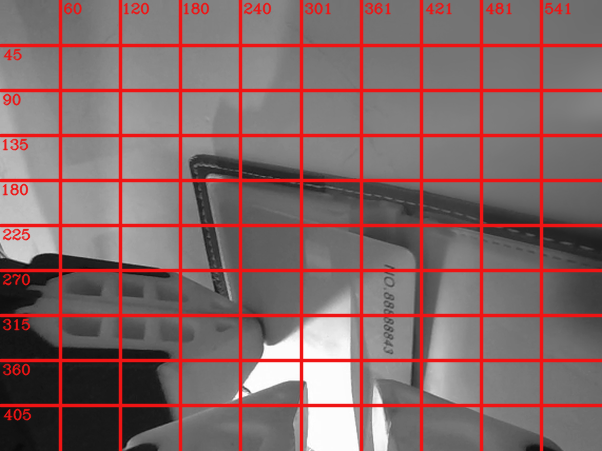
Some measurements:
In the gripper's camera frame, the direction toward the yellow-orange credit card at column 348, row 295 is up.
